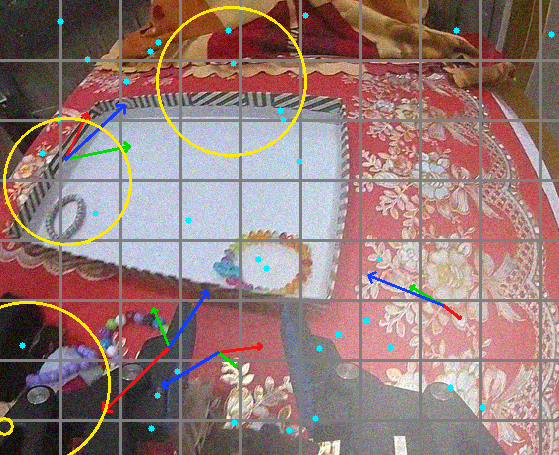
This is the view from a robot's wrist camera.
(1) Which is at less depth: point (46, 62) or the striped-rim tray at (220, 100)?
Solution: striped-rim tray at (220, 100)
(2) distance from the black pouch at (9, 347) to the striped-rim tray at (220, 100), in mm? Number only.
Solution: 350
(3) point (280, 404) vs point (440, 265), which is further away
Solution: point (440, 265)
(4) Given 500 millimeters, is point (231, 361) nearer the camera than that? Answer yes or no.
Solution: Yes
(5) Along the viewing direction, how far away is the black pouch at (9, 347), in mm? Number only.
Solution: 191
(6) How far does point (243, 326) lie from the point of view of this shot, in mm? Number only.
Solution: 231
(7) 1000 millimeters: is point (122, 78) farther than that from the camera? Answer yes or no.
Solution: No
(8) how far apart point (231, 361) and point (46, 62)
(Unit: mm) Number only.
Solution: 1092
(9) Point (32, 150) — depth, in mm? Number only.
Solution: 362
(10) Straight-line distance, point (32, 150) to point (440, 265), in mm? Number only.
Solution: 548
